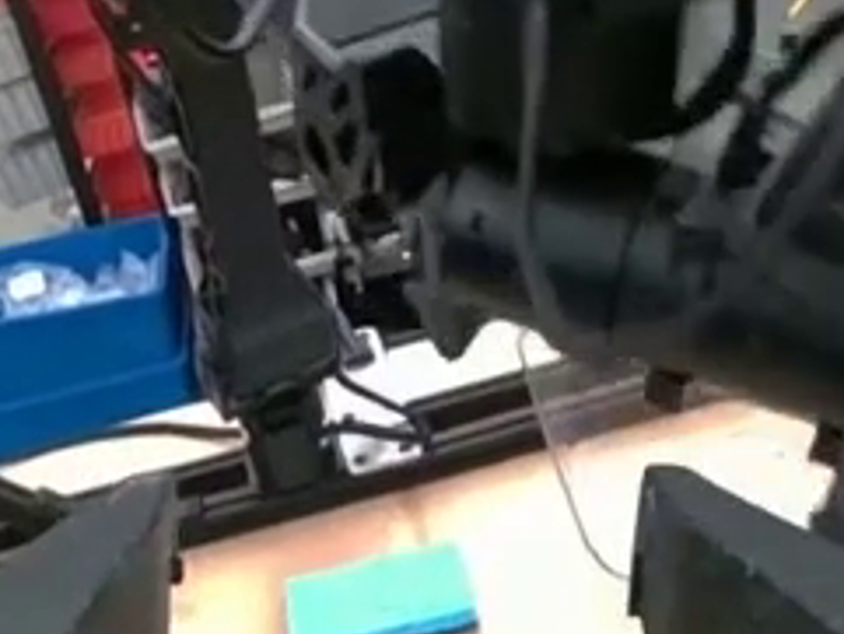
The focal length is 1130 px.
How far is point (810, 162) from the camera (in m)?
0.242
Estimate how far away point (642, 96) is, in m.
0.251
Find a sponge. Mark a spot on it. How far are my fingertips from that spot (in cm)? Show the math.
Where the fingertips would meet: at (394, 509), depth ≈ 10.9 cm
Sponge: at (369, 607), depth ≈ 63.1 cm
Forward = object depth - fingertip depth = 63.1 - 10.9 = 52.2 cm
Right of the fingertips ≈ 3.7 cm
Down from the fingertips ≈ 14.4 cm
Distance = √(forward² + right² + down²) = √(52.2² + 3.7² + 14.4²) = 54.3 cm
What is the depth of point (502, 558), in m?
0.660
